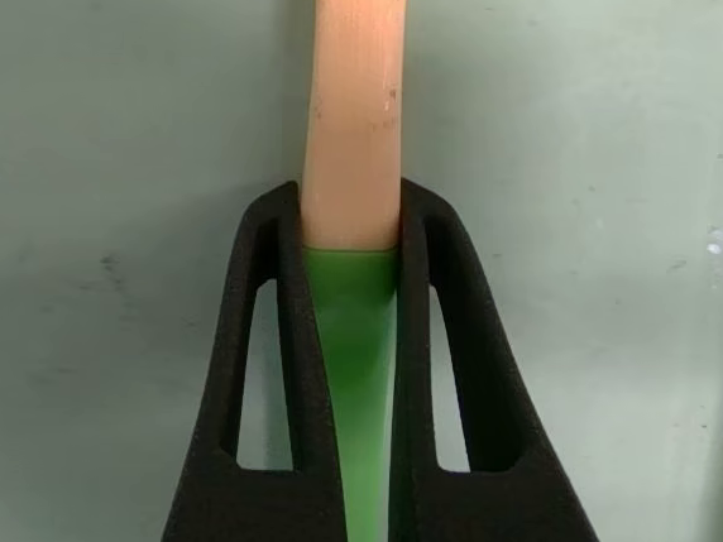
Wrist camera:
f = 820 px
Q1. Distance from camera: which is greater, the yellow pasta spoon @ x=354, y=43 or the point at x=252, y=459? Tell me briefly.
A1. The point at x=252, y=459 is deeper.

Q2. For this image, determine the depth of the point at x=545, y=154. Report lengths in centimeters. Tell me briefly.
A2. 12.7 centimeters, roughly.

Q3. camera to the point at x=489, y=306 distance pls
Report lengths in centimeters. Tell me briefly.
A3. The depth is 9.6 centimeters.

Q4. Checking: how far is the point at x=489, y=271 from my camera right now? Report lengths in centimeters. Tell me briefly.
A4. 13.4 centimeters or so.

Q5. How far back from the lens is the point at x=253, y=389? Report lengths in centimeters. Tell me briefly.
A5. Approximately 13.7 centimeters.

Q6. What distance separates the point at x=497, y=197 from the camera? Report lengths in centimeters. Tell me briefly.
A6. Looks like 12.9 centimeters.

